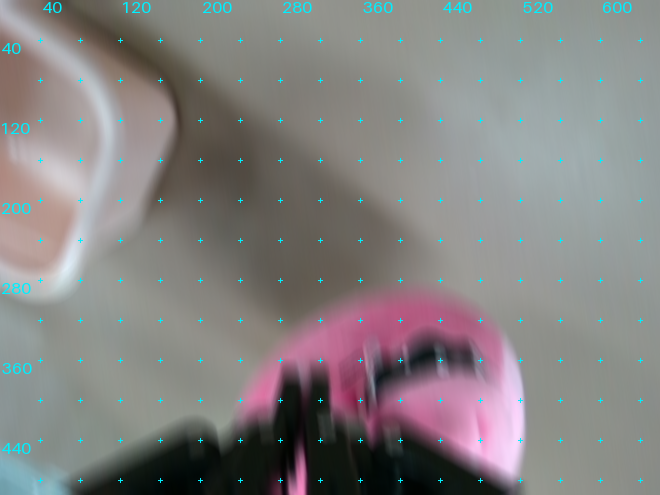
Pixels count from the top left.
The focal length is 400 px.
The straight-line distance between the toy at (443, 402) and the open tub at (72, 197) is 51.9 cm.
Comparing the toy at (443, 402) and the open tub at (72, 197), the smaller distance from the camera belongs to the toy.
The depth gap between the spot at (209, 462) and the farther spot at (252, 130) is 32.6 cm.
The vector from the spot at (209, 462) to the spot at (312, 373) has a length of 5.5 cm.
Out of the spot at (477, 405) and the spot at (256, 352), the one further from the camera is the spot at (256, 352).
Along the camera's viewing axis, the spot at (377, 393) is 14.8 cm out.
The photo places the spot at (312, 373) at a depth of 15.5 cm.
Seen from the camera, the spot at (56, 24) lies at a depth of 39.1 cm.
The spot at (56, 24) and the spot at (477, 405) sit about 49.5 cm from each other.
